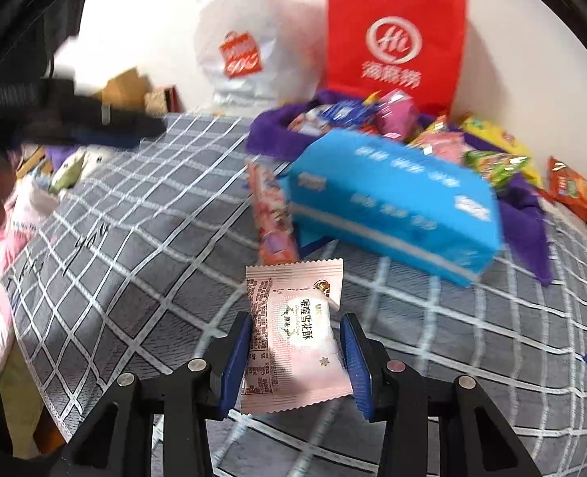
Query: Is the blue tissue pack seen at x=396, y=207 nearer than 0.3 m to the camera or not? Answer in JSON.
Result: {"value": true}
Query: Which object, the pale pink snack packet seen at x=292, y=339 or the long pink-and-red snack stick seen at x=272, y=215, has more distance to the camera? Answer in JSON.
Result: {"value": "long pink-and-red snack stick"}
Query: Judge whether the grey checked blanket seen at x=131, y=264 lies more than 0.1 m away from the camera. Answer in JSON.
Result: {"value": true}
